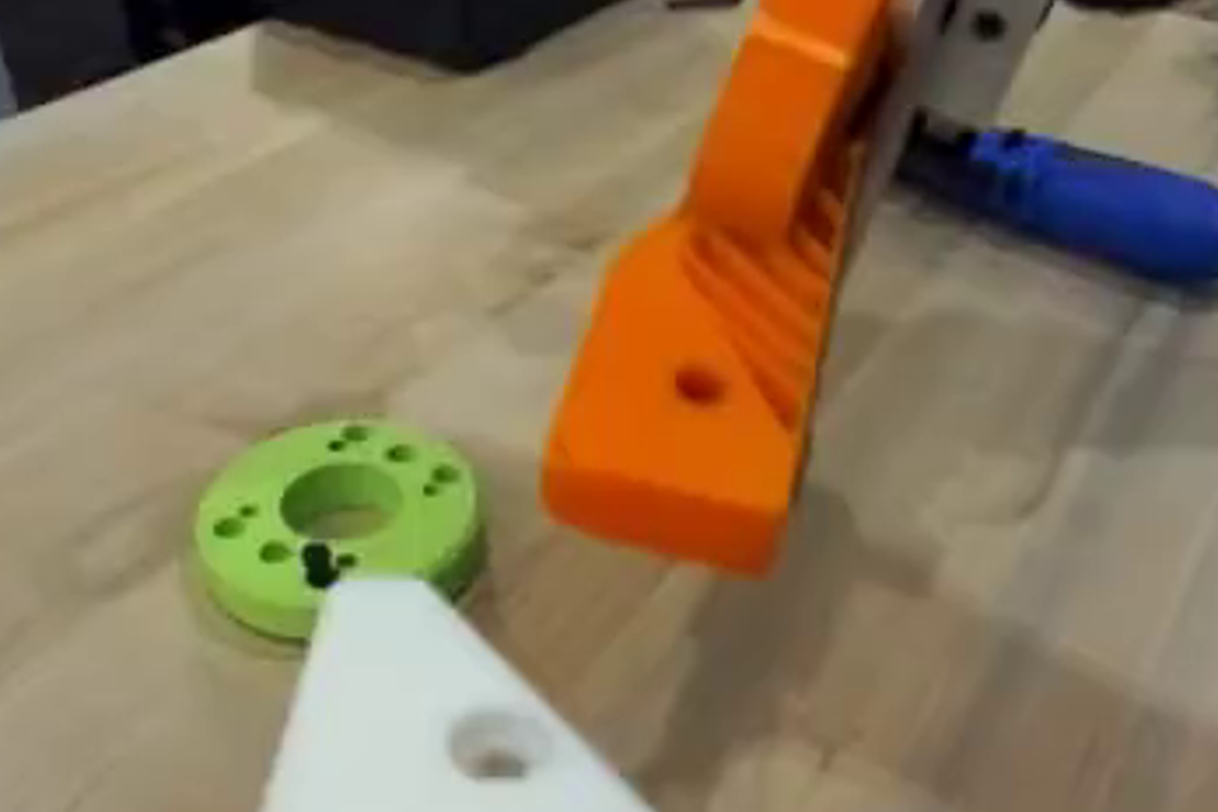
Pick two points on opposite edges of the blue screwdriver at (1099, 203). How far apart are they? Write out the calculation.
True span ≈ 4.3 cm
Edge pixels: (1083, 253), (1114, 160)
Apparent span = √((1114 − 1083)² + (253 − 160)²) = 98 px
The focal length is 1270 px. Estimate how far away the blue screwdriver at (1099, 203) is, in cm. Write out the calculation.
Distance = focal length × true span / apparent span = 1270 × 4.3 / 98 = 55.7 cm
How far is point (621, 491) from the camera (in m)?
0.187
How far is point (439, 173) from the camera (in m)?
0.634
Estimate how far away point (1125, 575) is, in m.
0.427
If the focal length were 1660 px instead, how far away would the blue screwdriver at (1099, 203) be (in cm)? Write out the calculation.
Distance = focal length × true span / apparent span = 1660 × 4.3 / 98 = 72.8 cm
